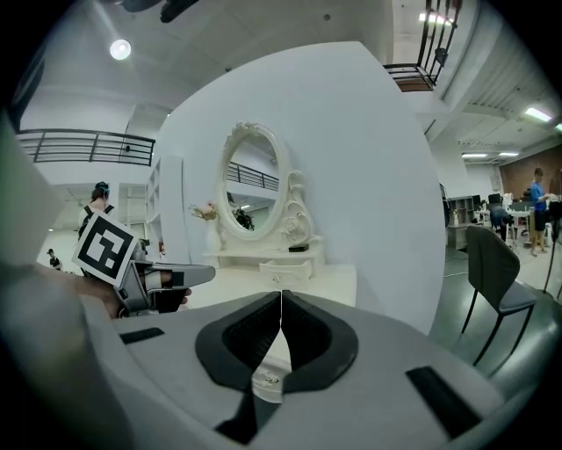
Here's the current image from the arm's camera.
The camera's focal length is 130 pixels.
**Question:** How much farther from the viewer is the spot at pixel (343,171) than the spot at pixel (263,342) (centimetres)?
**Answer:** about 43.3 centimetres

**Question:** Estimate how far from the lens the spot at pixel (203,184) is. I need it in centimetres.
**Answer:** about 101.5 centimetres

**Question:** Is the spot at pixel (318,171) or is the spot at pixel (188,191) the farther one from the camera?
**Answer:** the spot at pixel (188,191)

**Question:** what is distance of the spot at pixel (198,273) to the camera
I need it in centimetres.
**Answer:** about 17.2 centimetres

